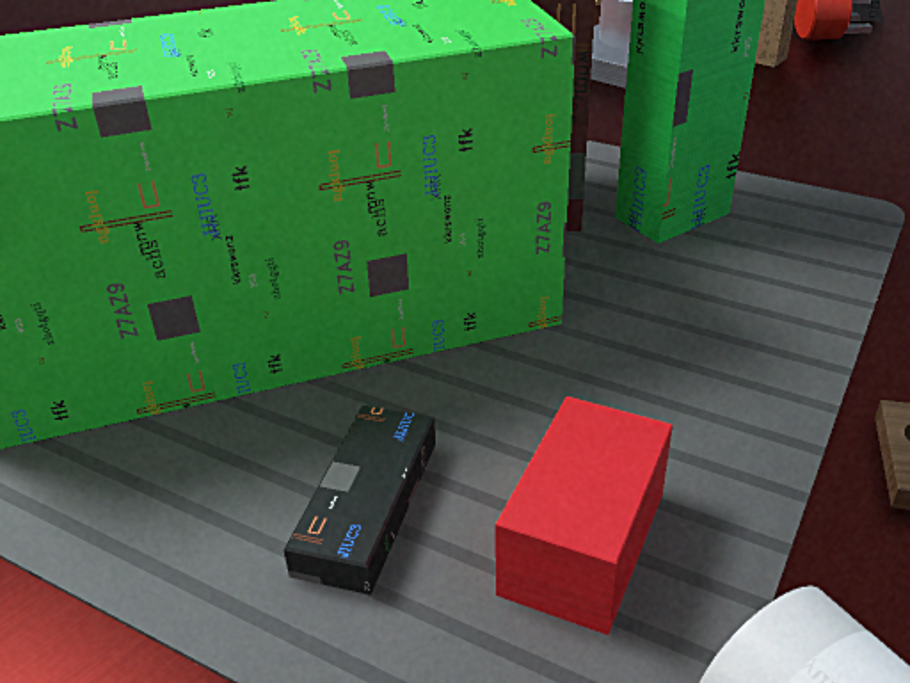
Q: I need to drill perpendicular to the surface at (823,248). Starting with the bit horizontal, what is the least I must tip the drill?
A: approx. 90 degrees
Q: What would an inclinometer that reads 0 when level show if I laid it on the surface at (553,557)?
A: approx. 90 degrees
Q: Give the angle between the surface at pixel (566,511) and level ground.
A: approx. 0 degrees
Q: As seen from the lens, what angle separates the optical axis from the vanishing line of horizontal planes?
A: approx. 37 degrees
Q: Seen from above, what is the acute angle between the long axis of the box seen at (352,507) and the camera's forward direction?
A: approx. 17 degrees
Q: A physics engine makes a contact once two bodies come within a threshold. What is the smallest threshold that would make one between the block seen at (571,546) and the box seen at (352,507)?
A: approx. 3.5 cm
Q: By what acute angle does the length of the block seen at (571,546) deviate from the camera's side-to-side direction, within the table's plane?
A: approx. 65 degrees
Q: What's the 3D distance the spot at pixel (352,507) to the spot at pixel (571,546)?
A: approx. 7.1 cm
